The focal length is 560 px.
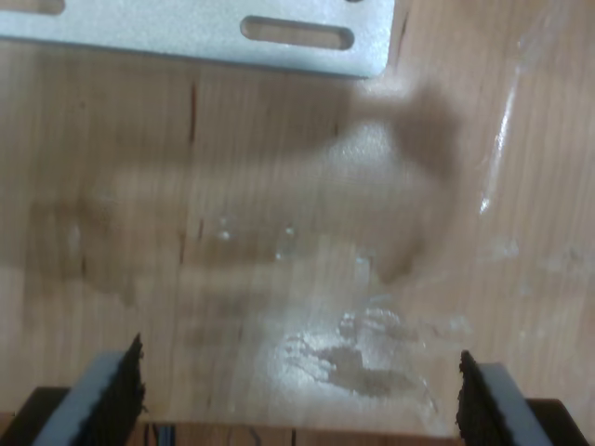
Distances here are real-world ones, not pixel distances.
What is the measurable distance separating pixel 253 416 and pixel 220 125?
9.3 centimetres

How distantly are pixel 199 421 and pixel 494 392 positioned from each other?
10.8 cm

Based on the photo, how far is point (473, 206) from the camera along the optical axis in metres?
0.177

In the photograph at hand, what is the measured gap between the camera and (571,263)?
186 mm

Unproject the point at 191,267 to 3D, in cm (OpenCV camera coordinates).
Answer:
(-3.4, 1.4, 17.1)

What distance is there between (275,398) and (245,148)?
8.1 centimetres

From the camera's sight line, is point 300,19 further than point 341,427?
No

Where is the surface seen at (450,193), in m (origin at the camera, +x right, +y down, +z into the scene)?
(0.045, -0.008, 0.176)

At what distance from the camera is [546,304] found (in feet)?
0.616

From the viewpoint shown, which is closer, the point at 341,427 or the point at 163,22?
the point at 163,22

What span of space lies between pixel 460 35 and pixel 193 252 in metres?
0.101

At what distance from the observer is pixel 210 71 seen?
159mm

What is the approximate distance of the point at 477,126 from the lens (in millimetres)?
172

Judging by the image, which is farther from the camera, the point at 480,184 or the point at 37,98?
the point at 480,184

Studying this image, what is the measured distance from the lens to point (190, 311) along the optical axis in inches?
6.84

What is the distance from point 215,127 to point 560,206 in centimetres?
11.1

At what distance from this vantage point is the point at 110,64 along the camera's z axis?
0.156 meters

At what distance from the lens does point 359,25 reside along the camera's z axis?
0.157 metres

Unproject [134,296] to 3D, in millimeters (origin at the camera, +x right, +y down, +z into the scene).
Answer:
(-51, 23, 170)

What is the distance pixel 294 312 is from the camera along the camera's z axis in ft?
0.583

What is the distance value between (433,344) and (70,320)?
11.4 centimetres
